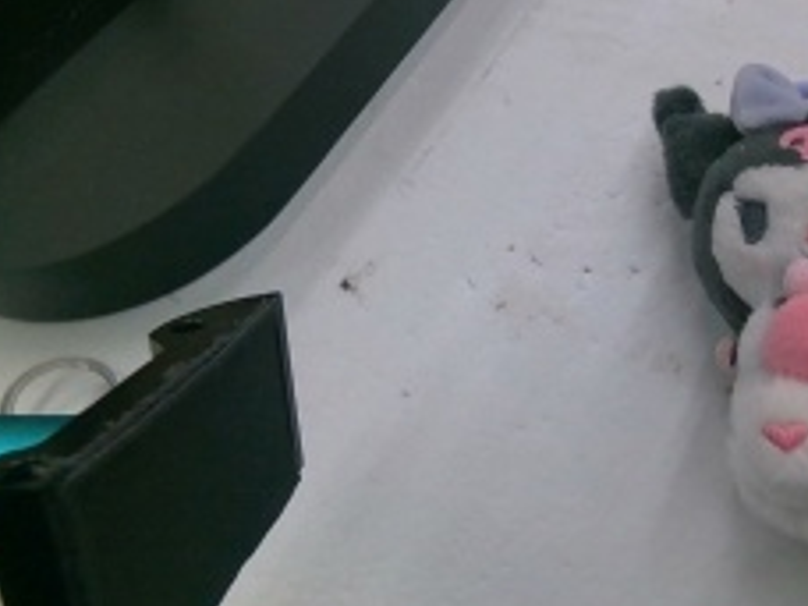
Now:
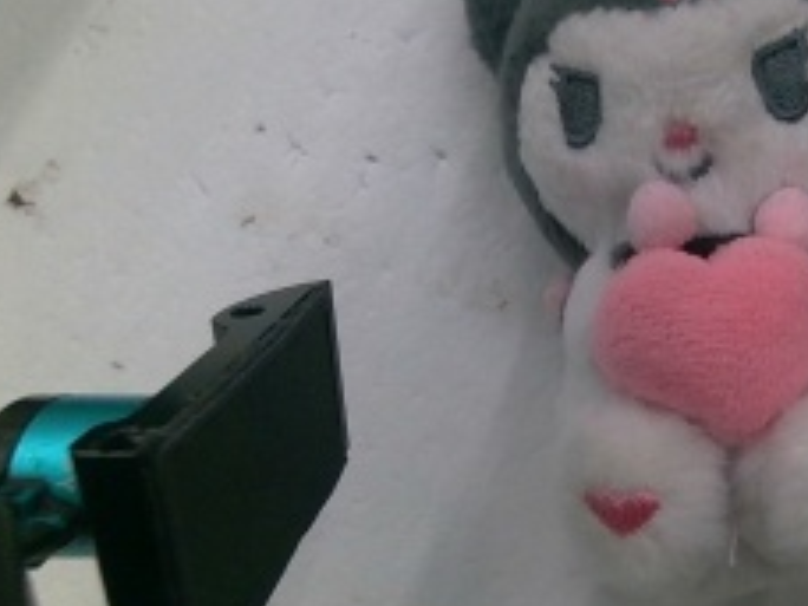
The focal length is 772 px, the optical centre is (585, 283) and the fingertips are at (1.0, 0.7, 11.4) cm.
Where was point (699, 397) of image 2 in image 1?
out of view
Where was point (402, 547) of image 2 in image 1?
[601, 528]
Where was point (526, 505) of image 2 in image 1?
[693, 502]
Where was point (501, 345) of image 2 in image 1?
[675, 395]
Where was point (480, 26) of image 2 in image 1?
[676, 184]
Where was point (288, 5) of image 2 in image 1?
[534, 173]
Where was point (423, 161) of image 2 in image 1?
[622, 274]
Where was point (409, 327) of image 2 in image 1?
[610, 380]
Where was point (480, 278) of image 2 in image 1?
[661, 350]
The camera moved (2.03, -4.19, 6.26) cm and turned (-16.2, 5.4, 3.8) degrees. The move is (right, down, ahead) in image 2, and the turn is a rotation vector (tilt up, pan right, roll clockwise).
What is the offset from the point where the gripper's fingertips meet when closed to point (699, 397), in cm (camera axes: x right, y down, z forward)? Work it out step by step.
In image 1: out of view, so can't triangulate
Depth: about 8.8 cm
Right of the camera = (x - centre x) * depth / focal length = (699 - 585) * 8.8 / 772 = 1.3 cm
Down from the camera = (y - centre y) * depth / focal length = (397 - 283) * 8.8 / 772 = 1.3 cm
Offset = (right, down, depth) - fingertips = (1.3, 1.3, 8.8) - (1.0, 0.7, 11.4) = (0.3, 0.6, -2.6) cm
Would the fingertips close on that exact spot? maybe
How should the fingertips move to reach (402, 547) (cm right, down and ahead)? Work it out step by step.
In image 1: (601, 528)
Lens distortion: small
Corrected for the turn = (601, 528) rotated by (16.2, -5.4, -3.8) degrees = (537, 303)
Shift in y = 303 - 547 = -244 px
Pixels from centre = 303 - 283 = 20 px
Depth = (focal length * move down - pixels from centre * move ahead) / shift = (772 * (-4.19) - 20 * 6.26) / (-244) = (-3234.68 - 125.2) / (-244) = -3359.88 / (-244) = 13.8 cm
Right of the camera = (x - centre x) * depth / focal length = (402 - 585) * 13.8 / 772 = -3.3 cm
Down from the camera = (y - centre y) * depth / focal length = (547 - 283) * 13.8 / 772 = 4.7 cm
Offset = (right, down, depth) - fingertips = (-3.3, 4.7, 13.8) - (1.0, 0.7, 11.4) = (-4.3, 4.0, 2.4) cm
Would the fingertips close on that exact spot? no
